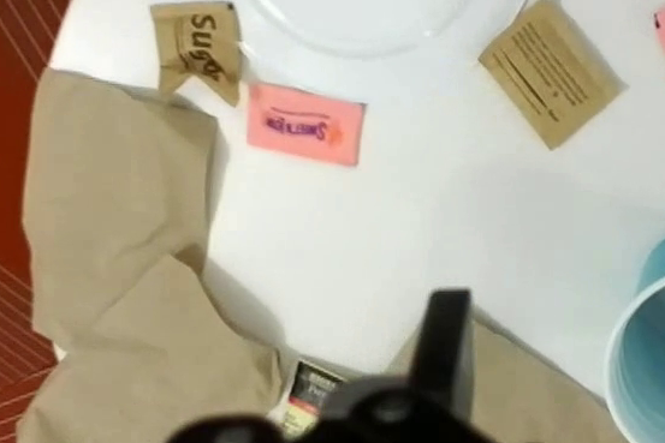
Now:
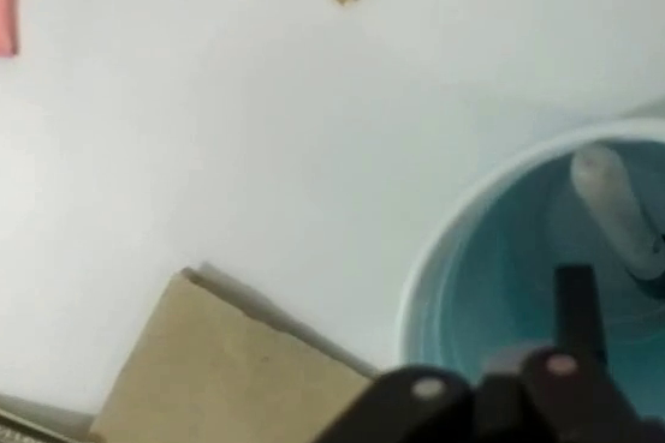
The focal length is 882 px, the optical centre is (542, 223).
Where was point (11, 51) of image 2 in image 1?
[353, 163]
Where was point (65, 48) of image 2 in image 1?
[386, 164]
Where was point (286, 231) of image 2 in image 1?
[503, 275]
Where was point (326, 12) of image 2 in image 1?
[541, 154]
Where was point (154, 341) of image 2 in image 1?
[419, 335]
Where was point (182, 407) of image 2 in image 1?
hidden
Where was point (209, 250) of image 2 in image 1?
[456, 283]
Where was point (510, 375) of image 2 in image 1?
on the gripper
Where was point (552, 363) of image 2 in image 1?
on the gripper
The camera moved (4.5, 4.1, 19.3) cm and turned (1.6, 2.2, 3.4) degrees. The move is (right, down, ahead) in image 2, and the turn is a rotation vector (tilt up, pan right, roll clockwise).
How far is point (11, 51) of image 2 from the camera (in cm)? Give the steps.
Same point in image 1: (353, 163)
Lens distortion: small
Corrected for the turn = (353, 163) rotated by (-1.6, -2.2, -3.4) degrees = (315, 200)
Disparity in x = 315 - 11 = 304 px
Pixels from centre = 315 - 542 = -227 px
Depth = (focal length * move right - pixels from centre * move ahead) / disparity = (882 * 4.5 - (-227) * 19.3) / 304 = (3969 - (-4381.1)) / 304 = 8350.1 / 304 = 27.5 cm
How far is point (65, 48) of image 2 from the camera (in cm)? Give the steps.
Same point in image 1: (386, 164)
Lens distortion: small
Corrected for the turn = (386, 164) rotated by (-1.6, -2.2, -3.4) degrees = (349, 199)
Disparity in x = 349 - 65 = 284 px
Pixels from centre = 349 - 542 = -193 px
Depth = (focal length * move right - pixels from centre * move ahead) / disparity = (882 * 4.5 - (-193) * 19.3) / 284 = (3969 - (-3724.9)) / 284 = 7693.9 / 284 = 27.1 cm
